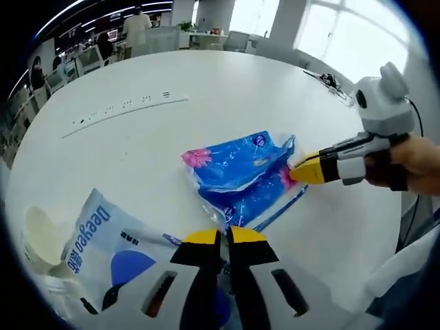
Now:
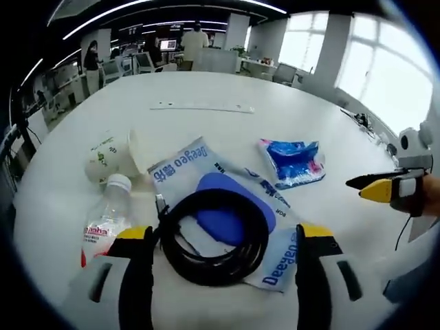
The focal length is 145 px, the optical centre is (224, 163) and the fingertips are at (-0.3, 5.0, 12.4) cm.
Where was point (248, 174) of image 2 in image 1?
[171, 243]
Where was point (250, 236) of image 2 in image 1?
out of view
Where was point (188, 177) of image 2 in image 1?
[97, 263]
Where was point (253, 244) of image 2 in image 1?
out of view
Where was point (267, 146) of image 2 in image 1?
[197, 173]
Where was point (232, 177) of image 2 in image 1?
[149, 253]
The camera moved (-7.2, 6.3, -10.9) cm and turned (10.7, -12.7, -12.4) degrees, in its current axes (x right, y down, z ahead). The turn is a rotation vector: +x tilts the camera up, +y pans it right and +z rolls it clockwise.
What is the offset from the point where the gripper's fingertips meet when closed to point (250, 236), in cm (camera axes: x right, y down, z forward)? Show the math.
Same point in image 1: out of view, so can't triangulate
Depth by eye ~ 13.8 cm
Right of the camera ~ 2.8 cm
Down from the camera ~ 7.7 cm
Offset = (right, down, depth) - fingertips = (2.8, 7.7, 13.8) - (-0.3, 5.0, 12.4) = (3.1, 2.7, 1.4) cm
Is that point where the fingertips would close? no
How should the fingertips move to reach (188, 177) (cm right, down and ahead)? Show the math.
Same point in image 1: (97, 263)
Lens distortion: too large to triangulate
Depth by eye ~ 18.6 cm
Right of the camera ~ -4.8 cm
Down from the camera ~ 1.8 cm
Offset = (right, down, depth) - fingertips = (-4.8, 1.8, 18.6) - (-0.3, 5.0, 12.4) = (-4.5, -3.2, 6.2) cm
Is that point where the fingertips would close? no
